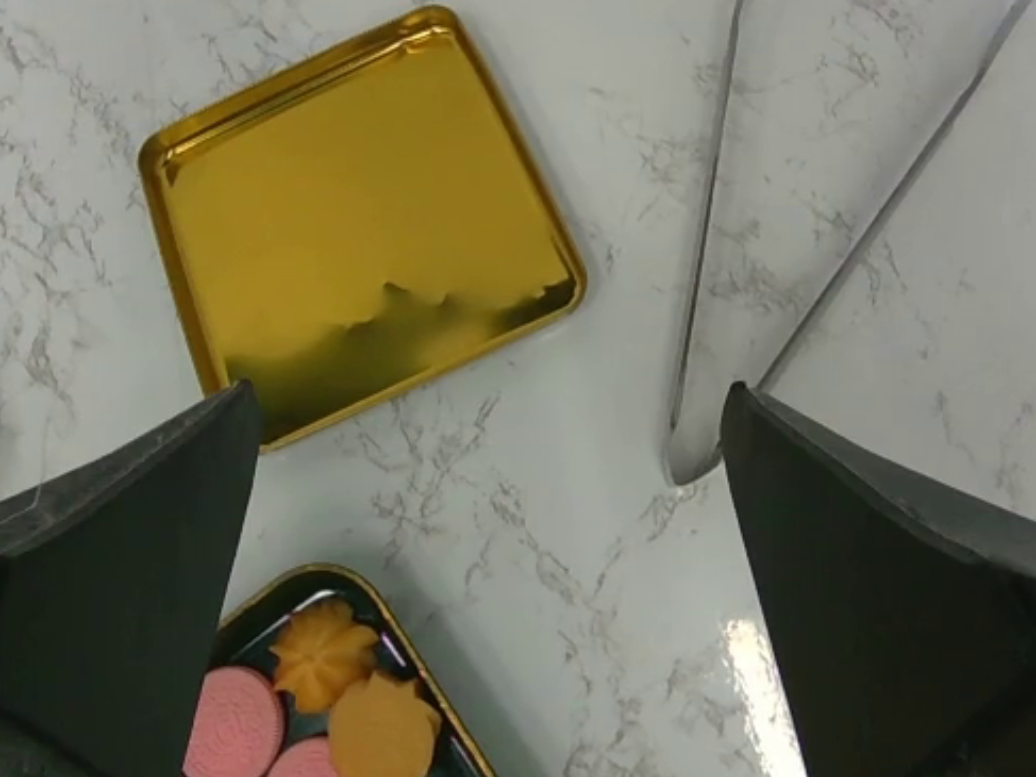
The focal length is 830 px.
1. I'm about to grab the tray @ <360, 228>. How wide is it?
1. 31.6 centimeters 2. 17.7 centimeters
2. 17.7 centimeters
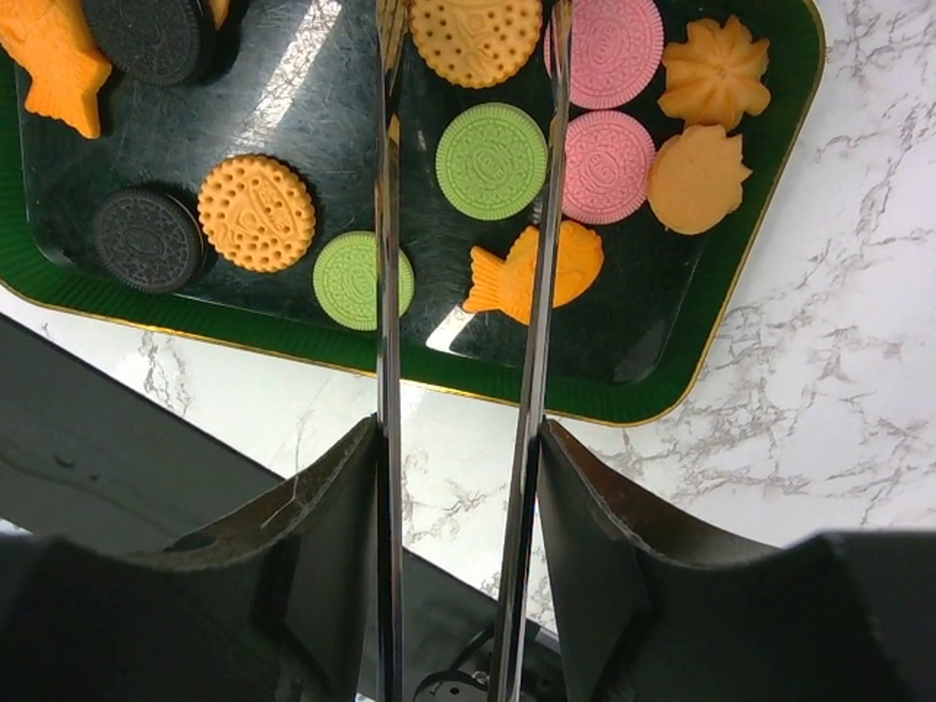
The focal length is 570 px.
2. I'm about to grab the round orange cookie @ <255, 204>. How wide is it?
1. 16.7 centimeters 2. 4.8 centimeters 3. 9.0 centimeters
2. 4.8 centimeters
